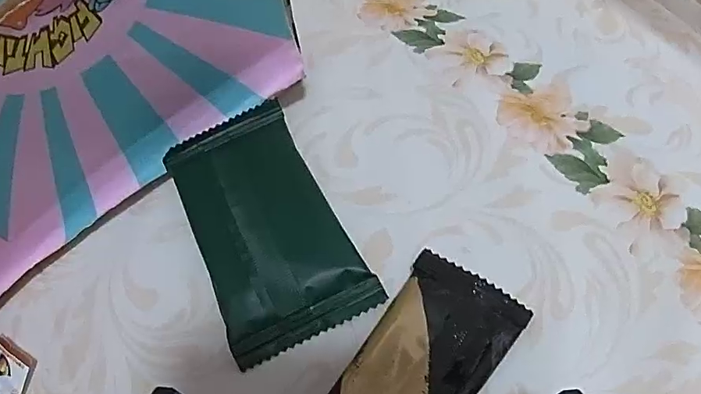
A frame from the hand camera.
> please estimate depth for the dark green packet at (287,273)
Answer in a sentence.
The distance from the camera to the dark green packet at (287,273) is 15.6 cm.
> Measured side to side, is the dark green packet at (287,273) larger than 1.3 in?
Yes
